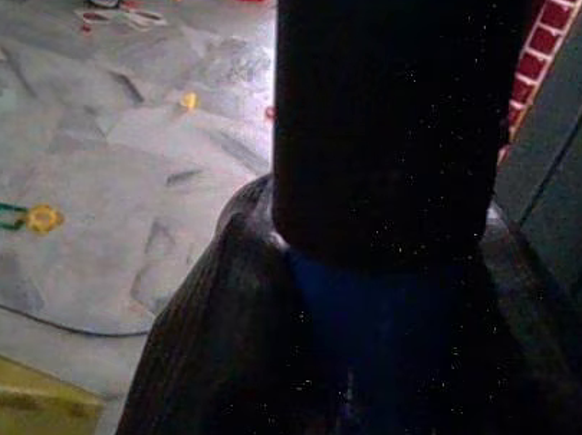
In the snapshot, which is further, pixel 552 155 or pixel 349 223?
pixel 552 155

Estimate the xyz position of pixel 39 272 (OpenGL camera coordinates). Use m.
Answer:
(-0.499, -0.106, -1.181)

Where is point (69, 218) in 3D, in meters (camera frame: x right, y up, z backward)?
(-0.495, -0.002, -1.320)

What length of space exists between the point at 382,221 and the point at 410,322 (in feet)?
0.04

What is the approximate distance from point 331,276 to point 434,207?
0.044 ft

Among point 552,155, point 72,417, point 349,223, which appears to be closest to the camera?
point 349,223

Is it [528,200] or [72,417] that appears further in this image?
[72,417]

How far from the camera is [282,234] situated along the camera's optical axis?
0.222 feet

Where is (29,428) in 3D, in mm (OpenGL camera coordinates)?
(-261, -210, -609)

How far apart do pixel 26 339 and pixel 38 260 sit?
0.666ft

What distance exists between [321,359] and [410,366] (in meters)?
0.01

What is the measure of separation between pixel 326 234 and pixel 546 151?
0.42 m

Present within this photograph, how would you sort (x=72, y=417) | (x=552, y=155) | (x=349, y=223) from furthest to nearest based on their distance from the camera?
1. (x=72, y=417)
2. (x=552, y=155)
3. (x=349, y=223)

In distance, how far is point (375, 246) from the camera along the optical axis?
61 mm

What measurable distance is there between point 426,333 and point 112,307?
116.2cm

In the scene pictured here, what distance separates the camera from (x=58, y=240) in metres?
1.26

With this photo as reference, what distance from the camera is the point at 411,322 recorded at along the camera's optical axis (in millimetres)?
66

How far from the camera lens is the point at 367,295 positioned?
0.06 metres

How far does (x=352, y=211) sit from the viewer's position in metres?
0.06

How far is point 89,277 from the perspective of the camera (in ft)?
3.95

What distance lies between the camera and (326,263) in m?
0.06

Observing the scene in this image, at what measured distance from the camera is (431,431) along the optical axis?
3.22 inches

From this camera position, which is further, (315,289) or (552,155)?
(552,155)
